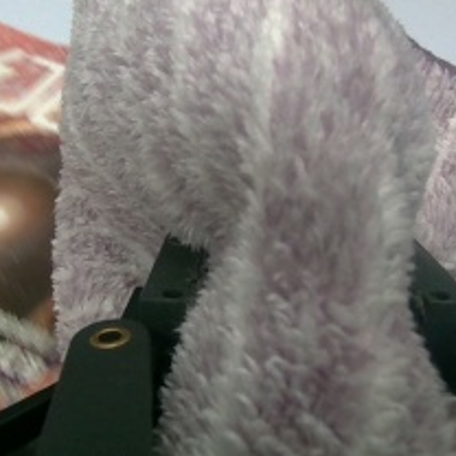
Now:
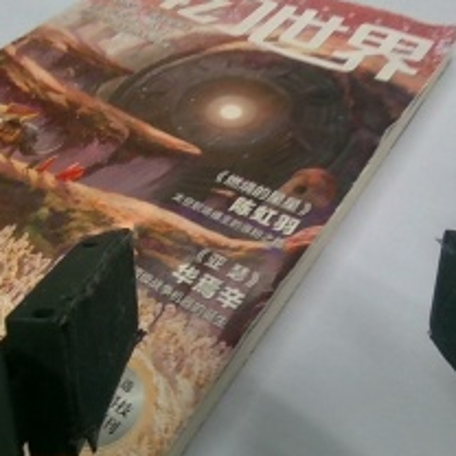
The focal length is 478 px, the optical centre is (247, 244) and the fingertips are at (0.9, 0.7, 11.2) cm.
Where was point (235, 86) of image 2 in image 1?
[5, 183]
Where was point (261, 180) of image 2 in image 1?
[13, 308]
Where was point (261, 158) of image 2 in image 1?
[18, 279]
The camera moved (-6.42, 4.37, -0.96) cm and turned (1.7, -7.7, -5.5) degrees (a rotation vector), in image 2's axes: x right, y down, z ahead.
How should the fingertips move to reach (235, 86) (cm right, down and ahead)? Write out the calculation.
Match in image 1: (5, 183)
Lens distortion: small
With the camera's turn undone = (5, 183) rotated by (-1.7, 7.7, 5.5) degrees = (87, 182)
Shift in x = 87 − 235 = -148 px
Pixels from centre = 87 − 247 = -160 px
Depth = (focal length × move right − pixels from centre × move ahead) ÷ shift = (478 × (-6.42) − (-160) × (-0.96)) ÷ (-148) = (-3068.76 − 153.6) ÷ (-148) = -3222.36 ÷ (-148) = 21.8 cm
Right of the camera = (x − centre x) × depth ÷ focal length = (235 − 247) × 21.8 ÷ 478 = -0.5 cm
Down from the camera = (y − centre y) × depth ÷ focal length = (86 − 244) × 21.8 ÷ 478 = -7.2 cm
Offset = (right, down, depth) − fingertips = (-0.5, -7.2, 21.8) − (0.9, 0.7, 11.2) = (-1.4, -7.9, 10.6) cm
Would closing now pinch that exact spot? no
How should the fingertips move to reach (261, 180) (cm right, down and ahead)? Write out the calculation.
Match in image 1: (13, 308)
Lens distortion: small
With the camera's turn undone = (13, 308) rotated by (-1.7, 7.7, 5.5) degrees = (82, 300)
Shift in x = 82 − 261 = -179 px
Pixels from centre = 82 − 247 = -165 px
Depth = (focal length × move right − pixels from centre × move ahead) ÷ shift = (478 × (-6.42) − (-165) × (-0.96)) ÷ (-179) = (-3068.76 − 158.4) ÷ (-179) = -3227.16 ÷ (-179) = 18.0 cm
Right of the camera = (x − centre x) × depth ÷ focal length = (261 − 247) × 18.0 ÷ 478 = 0.5 cm
Down from the camera = (y − centre y) × depth ÷ focal length = (180 − 244) × 18.0 ÷ 478 = -2.4 cm
Offset = (right, down, depth) − fingertips = (0.5, -2.4, 18.0) − (0.9, 0.7, 11.2) = (-0.4, -3.1, 6.8) cm
Would closing now pinch that exact spot? no
